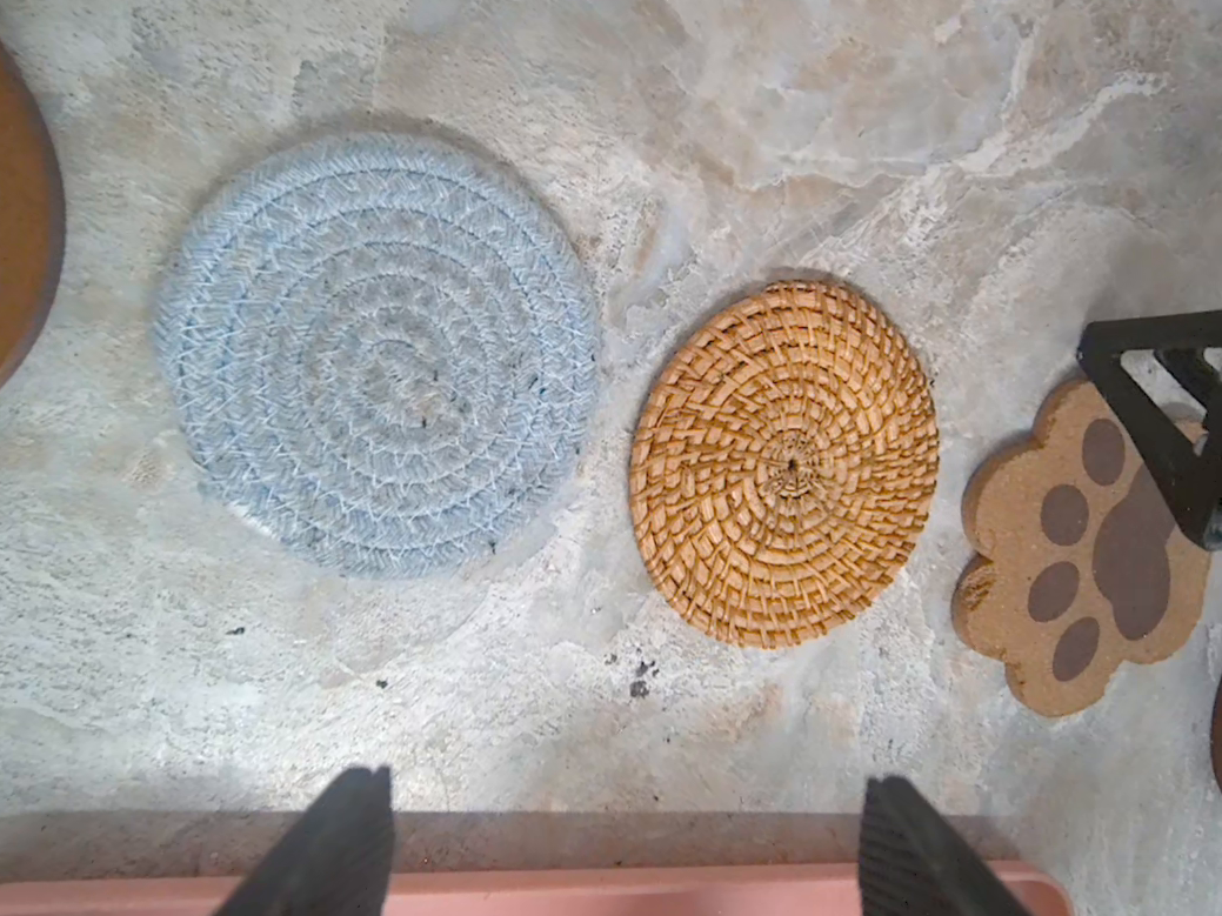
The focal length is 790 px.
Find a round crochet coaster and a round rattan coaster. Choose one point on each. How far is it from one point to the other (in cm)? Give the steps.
Round crochet coaster: at (380, 306), depth ≈ 19.5 cm
Round rattan coaster: at (788, 443), depth ≈ 24.0 cm
Gap in the image plane ≈ 11.6 cm
Depth gap = 24.0 - 19.5 = 4.5 cm
Distance = √(gap in the image plane² + depth gap²) = √(11.6² + 4.5²) = 12.4 cm
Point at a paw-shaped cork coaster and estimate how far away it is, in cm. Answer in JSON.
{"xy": [1086, 581], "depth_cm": 28.7}
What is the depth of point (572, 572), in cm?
22.5
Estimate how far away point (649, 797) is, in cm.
24.2
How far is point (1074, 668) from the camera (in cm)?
29.1
